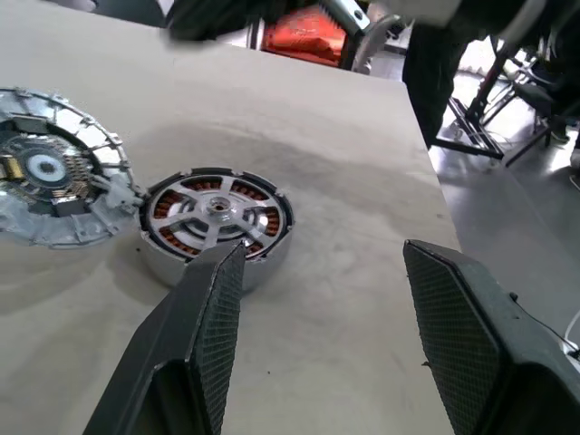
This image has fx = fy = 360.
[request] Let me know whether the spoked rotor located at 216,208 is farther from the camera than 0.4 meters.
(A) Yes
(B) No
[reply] B
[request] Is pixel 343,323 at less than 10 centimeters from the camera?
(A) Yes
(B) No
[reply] B
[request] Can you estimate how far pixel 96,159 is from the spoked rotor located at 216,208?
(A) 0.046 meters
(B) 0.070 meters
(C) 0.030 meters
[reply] B
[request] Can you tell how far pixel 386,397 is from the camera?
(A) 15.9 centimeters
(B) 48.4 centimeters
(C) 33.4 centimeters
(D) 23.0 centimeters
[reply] A
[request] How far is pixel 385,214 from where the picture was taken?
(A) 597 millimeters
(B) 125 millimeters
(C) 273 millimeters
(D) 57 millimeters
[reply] C
